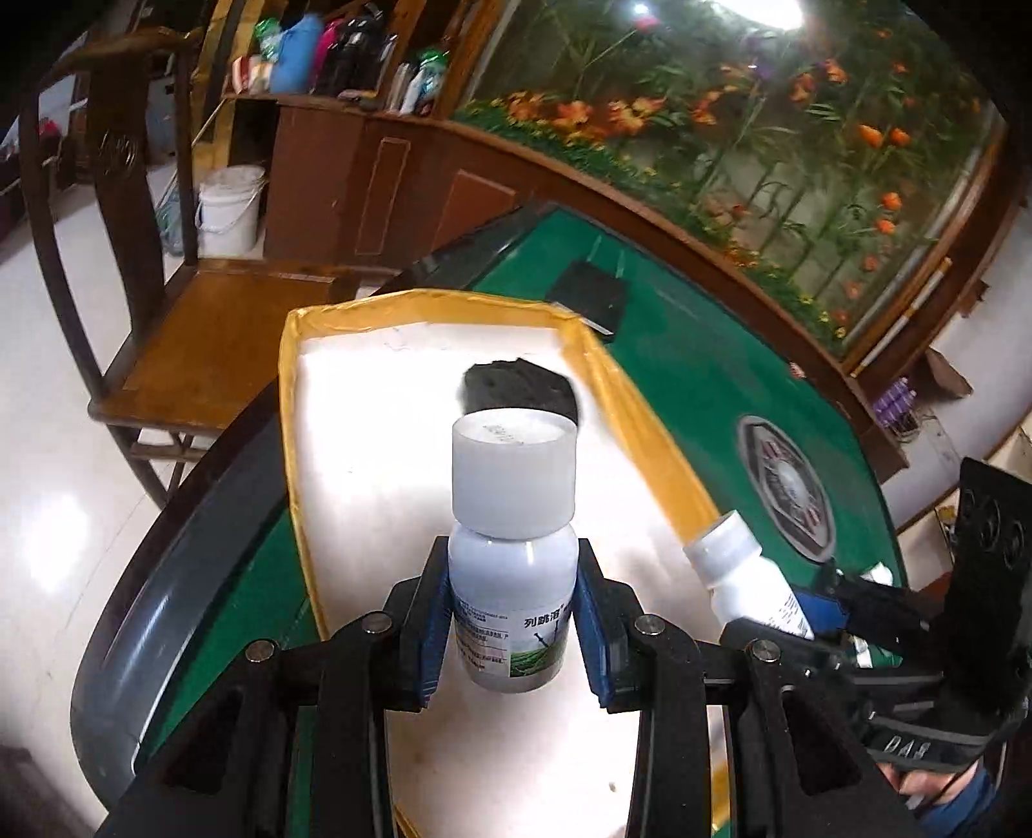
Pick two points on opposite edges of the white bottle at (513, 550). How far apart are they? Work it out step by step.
Real size ≈ 3.1 cm
Opposite edges: (448, 550), (578, 550)
Size in the image = 578 − 448 = 130 px
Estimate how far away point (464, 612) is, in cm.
9.4
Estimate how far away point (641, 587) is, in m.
0.197
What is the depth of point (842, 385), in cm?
118.1
